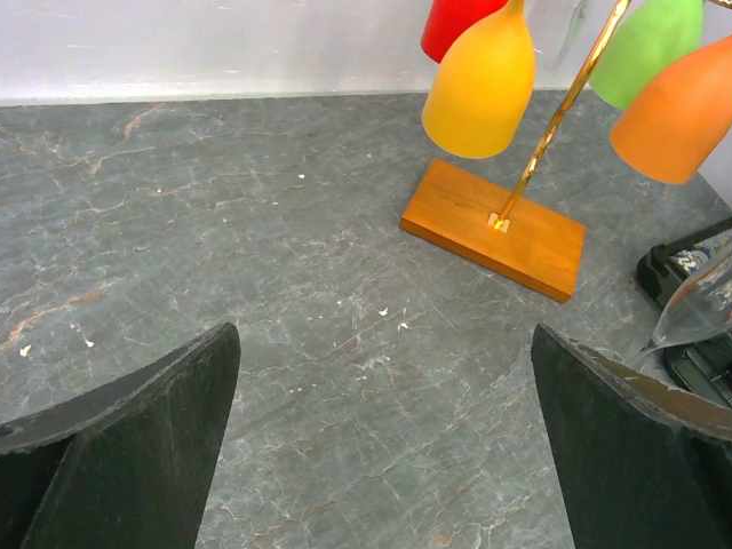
Q: Of the point at x=93, y=145 and the point at x=241, y=96, which has the smaller depth? Tell me briefly.
A: Going with the point at x=93, y=145.
Q: I'd like the distance from the camera to the point at x=539, y=106. Round it. Tell me briefly.
A: The depth is 31 inches.
Q: What's the camera's distance to the point at x=374, y=157? Round it. Tell me briefly.
A: Its depth is about 25 inches.
Q: Quick one: depth of the point at x=73, y=208? Round it. Tell me briefly.
A: It's 20 inches away.
Q: distance from camera to the point at x=121, y=287? Round it. Tell me briefly.
A: It's 19 inches away.
